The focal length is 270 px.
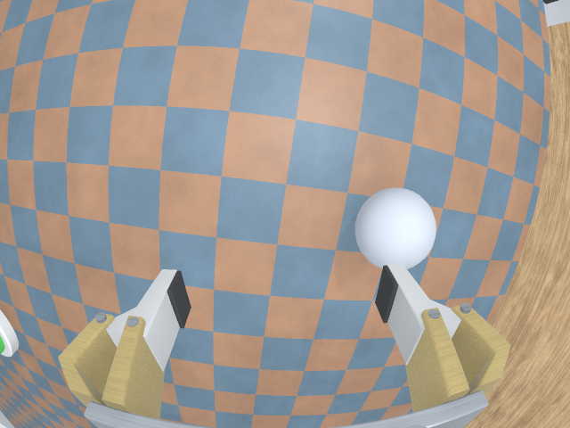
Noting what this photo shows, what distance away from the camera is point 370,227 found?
149 millimetres

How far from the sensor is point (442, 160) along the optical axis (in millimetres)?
182

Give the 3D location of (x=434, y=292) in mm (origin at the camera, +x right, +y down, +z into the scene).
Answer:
(139, 73, 216)

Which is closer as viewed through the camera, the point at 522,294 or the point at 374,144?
the point at 374,144

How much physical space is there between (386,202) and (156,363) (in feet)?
0.46

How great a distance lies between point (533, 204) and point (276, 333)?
0.983 feet

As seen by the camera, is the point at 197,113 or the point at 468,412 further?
the point at 197,113

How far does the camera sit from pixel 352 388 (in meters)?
0.24

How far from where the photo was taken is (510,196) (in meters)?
0.20

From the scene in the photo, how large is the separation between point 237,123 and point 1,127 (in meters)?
0.24

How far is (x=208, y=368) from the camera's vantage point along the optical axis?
219 millimetres

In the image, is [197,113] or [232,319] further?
[232,319]

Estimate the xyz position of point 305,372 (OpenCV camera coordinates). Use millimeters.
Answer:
(20, 153, 228)

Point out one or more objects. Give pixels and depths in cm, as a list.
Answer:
- ball (395, 228): 13.9 cm

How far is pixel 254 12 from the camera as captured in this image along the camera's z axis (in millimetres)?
143

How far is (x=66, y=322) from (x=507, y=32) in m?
0.53

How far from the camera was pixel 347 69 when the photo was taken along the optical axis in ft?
0.52

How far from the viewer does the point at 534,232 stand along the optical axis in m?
0.41
